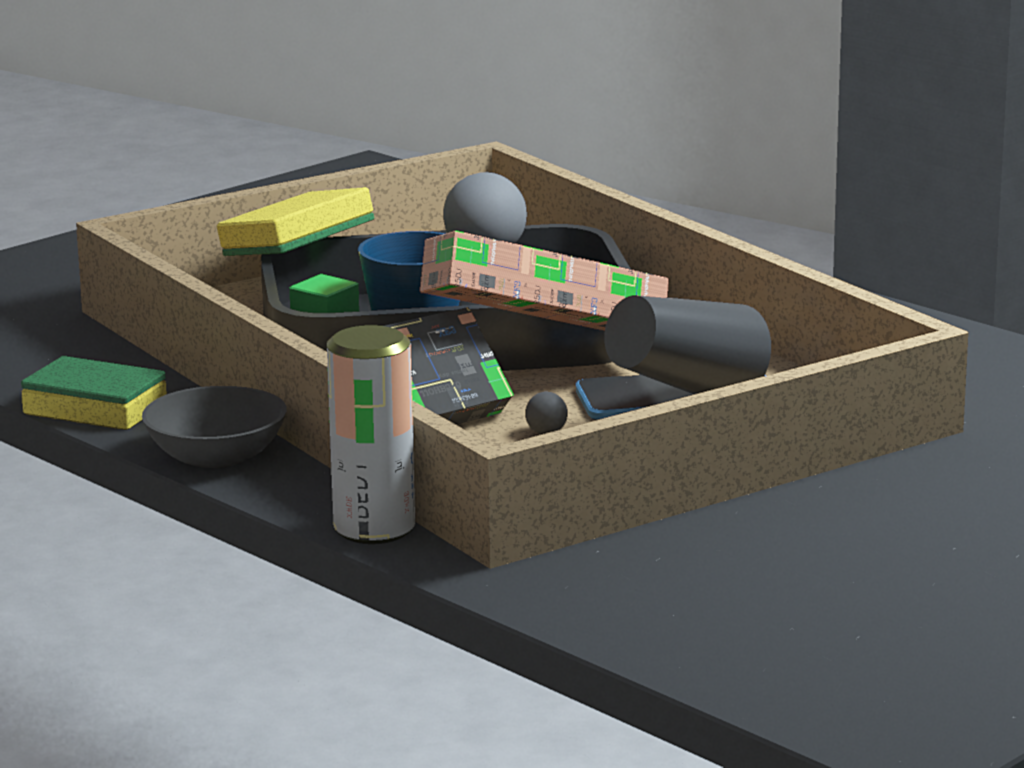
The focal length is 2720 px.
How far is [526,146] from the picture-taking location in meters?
5.068

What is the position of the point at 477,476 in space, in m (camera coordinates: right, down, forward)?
(-0.022, 0.058, 1.706)

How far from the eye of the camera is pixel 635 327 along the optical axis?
187.5 cm

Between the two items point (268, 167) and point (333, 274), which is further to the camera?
point (268, 167)

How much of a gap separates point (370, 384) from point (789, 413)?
0.977 ft

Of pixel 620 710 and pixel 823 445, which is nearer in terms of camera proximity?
pixel 620 710

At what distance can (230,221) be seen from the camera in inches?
84.64

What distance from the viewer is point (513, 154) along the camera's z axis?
7.630 ft

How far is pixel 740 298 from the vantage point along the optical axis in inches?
82.22

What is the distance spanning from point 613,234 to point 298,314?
1.066 ft

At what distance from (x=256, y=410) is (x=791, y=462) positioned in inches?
14.99

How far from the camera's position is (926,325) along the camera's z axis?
1.910 metres

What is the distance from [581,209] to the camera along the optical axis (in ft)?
7.377

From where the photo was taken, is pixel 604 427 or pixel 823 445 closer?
pixel 604 427

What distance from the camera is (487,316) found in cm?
202.2

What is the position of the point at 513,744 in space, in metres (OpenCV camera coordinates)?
(0.002, 0.400, 3.013)

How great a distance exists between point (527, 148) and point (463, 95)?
168 mm
